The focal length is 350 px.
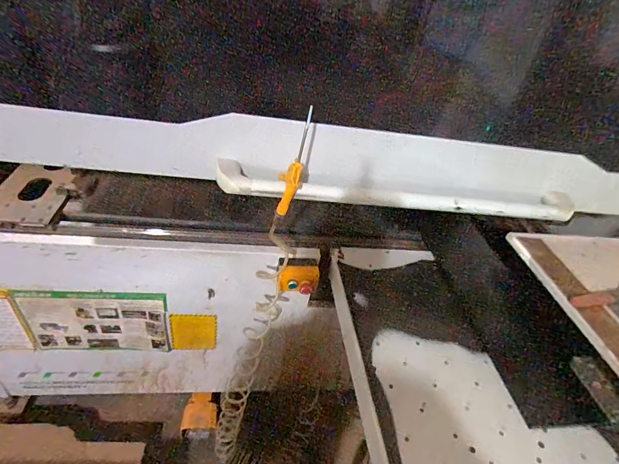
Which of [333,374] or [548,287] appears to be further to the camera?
[333,374]

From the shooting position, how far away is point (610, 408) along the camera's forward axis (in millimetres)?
761

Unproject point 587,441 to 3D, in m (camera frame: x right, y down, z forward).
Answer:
(0.543, 0.411, 0.705)

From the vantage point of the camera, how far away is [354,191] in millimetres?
757

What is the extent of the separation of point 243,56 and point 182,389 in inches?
47.95

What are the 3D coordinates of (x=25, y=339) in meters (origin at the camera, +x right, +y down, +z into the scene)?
(-0.916, 0.348, 1.120)

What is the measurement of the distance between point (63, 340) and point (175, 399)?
52.7cm

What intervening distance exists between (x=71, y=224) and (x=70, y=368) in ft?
1.865

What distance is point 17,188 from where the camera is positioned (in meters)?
1.044

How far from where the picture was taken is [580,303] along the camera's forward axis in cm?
86.7

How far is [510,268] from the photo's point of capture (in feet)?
3.348

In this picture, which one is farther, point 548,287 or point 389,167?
point 389,167

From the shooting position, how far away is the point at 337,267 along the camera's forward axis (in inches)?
39.31

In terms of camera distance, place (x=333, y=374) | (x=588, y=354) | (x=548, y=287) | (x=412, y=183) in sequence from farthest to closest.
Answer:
(x=333, y=374) → (x=412, y=183) → (x=548, y=287) → (x=588, y=354)

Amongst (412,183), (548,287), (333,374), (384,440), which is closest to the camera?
(384,440)

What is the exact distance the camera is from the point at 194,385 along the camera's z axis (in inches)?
53.73

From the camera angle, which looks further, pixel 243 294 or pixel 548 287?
pixel 243 294

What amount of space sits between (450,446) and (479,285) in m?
0.489

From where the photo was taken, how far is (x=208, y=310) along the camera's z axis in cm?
115.5

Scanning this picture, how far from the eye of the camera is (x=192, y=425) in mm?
1418

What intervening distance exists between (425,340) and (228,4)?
0.888 metres

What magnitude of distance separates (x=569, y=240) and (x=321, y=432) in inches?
43.47

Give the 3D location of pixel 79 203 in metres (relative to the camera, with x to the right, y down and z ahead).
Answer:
(-0.692, -0.085, 1.054)
